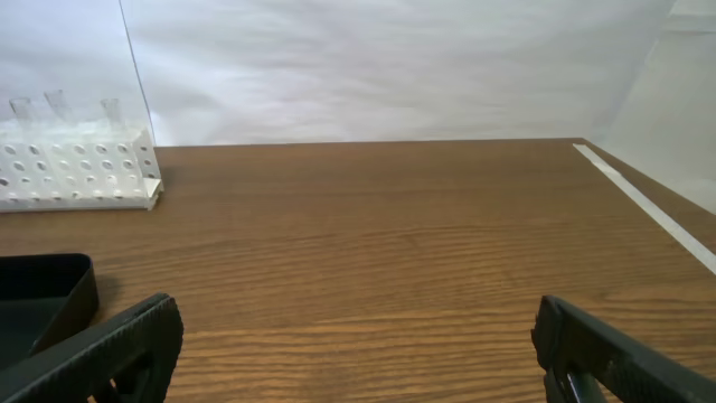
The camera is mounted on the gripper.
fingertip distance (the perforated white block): 43.6 centimeters
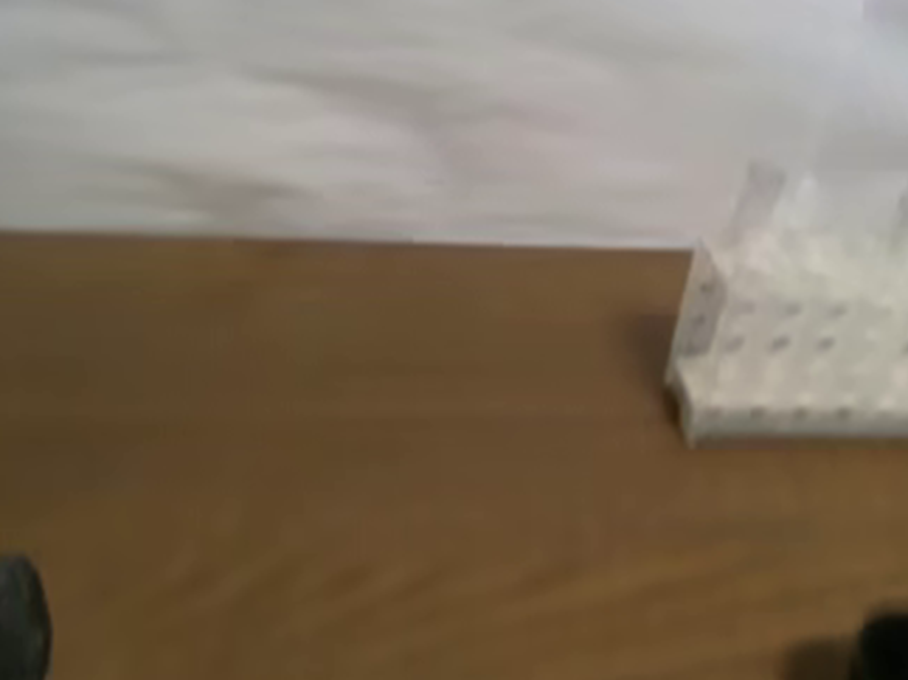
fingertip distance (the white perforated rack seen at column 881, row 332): 37.9 centimeters
